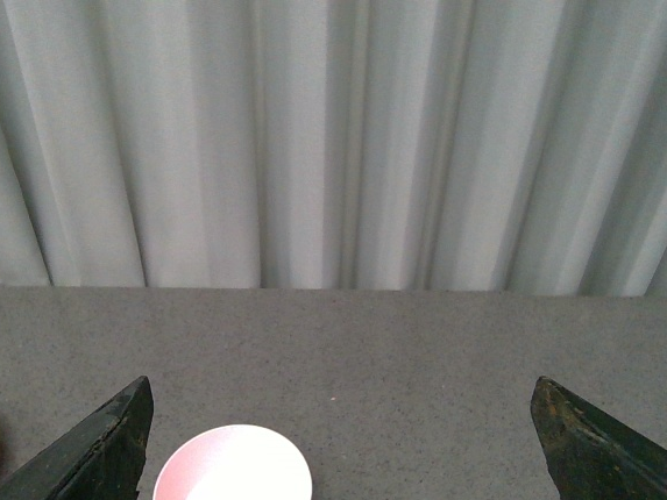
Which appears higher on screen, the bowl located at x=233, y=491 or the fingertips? the fingertips
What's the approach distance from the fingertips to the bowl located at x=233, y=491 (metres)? 0.188
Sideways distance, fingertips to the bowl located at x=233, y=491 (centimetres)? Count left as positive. 6.4
